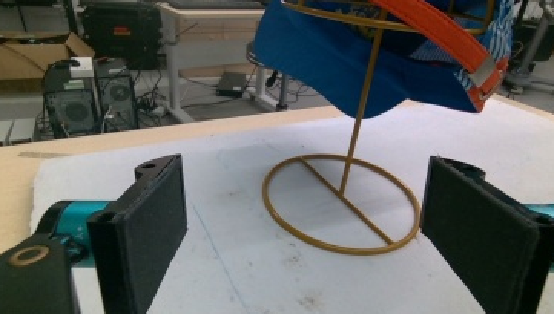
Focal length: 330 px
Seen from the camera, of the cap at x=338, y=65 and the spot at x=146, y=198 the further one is the cap at x=338, y=65.
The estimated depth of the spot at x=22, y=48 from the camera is 200.7 cm.
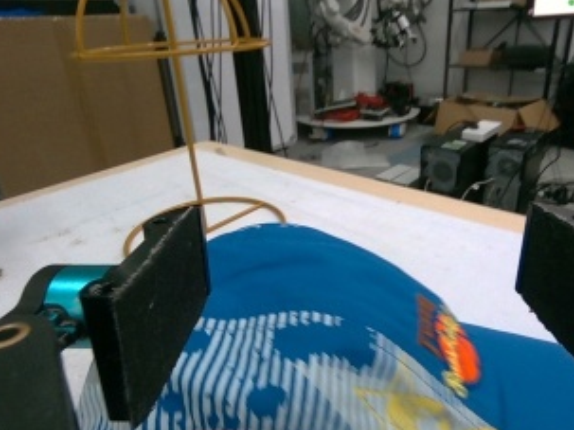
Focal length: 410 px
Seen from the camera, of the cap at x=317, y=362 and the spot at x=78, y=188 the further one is the spot at x=78, y=188.
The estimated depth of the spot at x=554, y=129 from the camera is 240.6 cm.
